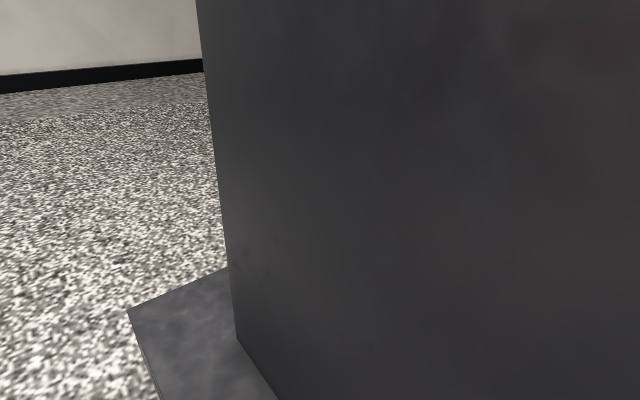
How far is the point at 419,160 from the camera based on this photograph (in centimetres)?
22.2

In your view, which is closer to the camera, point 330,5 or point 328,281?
point 330,5

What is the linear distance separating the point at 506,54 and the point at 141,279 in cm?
114.0

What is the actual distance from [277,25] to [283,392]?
1.726 ft

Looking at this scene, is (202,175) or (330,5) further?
(202,175)

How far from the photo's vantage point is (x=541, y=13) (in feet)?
0.490

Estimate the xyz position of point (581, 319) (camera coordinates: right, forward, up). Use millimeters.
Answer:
(126, 173, -57)

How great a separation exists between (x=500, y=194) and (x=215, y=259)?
1085 millimetres

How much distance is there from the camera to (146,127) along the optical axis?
6.932ft

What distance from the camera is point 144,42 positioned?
116.80 inches

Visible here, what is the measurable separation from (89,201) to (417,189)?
5.038 ft

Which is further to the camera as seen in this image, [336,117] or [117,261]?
[117,261]

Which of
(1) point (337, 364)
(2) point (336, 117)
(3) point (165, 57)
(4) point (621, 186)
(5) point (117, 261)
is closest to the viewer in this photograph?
(4) point (621, 186)

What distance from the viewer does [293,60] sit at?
11.50 inches

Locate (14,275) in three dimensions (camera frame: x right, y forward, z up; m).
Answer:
(-0.903, 1.068, -0.223)

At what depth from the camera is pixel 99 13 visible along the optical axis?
2.703 meters

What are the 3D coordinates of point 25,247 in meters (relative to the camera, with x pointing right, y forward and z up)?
(-0.958, 1.175, -0.155)

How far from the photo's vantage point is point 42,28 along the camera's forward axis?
2541mm

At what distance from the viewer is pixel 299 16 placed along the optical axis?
0.270 m

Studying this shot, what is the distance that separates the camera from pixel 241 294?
23.29 inches

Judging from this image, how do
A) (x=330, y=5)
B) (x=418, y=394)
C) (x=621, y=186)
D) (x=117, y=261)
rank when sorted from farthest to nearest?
1. (x=117, y=261)
2. (x=418, y=394)
3. (x=330, y=5)
4. (x=621, y=186)

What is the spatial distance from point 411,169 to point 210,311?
2.145 ft

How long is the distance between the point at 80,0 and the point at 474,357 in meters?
3.364
